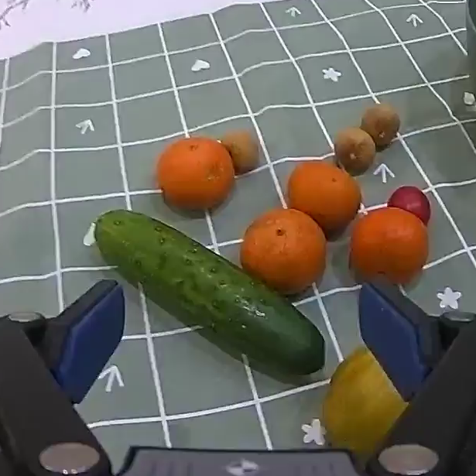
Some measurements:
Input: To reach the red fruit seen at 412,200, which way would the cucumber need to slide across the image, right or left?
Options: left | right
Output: right
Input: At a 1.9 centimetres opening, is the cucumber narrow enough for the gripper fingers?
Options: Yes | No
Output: No
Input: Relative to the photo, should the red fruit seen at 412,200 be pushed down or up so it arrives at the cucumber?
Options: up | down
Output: down
